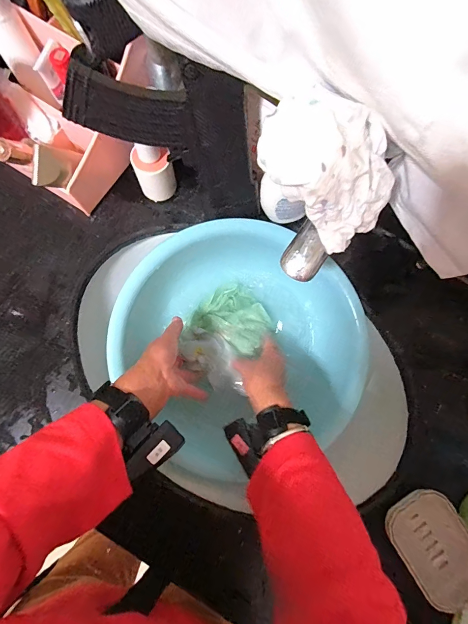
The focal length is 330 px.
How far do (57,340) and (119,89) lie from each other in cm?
31.0

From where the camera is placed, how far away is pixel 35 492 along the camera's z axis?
26.2cm

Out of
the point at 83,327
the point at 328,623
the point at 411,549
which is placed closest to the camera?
the point at 328,623

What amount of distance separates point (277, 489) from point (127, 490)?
14.7 centimetres

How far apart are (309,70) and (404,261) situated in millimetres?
272

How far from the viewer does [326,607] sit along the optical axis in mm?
231

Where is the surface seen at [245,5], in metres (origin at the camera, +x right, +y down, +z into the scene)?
(0.009, -0.237, 0.257)

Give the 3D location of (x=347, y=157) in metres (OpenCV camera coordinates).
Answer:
(0.091, -0.124, 0.268)

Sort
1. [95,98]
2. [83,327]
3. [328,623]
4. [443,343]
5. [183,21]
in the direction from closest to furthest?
[328,623] → [183,21] → [95,98] → [443,343] → [83,327]

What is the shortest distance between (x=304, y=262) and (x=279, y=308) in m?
0.209

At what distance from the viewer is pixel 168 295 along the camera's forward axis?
0.523 m

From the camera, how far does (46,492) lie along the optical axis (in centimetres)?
26.7

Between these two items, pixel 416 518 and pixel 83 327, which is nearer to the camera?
pixel 416 518

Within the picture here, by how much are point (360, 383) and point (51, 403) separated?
40.5 cm

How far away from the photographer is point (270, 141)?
27.8cm

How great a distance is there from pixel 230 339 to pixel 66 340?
0.766ft

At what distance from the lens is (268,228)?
1.665ft

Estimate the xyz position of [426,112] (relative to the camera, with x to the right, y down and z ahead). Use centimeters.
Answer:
(13.9, -14.4, 24.0)

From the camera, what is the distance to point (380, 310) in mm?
477

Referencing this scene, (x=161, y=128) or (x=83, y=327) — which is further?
(x=83, y=327)

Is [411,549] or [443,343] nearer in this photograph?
[411,549]

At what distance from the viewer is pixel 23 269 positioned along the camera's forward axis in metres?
0.466

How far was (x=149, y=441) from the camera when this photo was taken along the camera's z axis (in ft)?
1.142
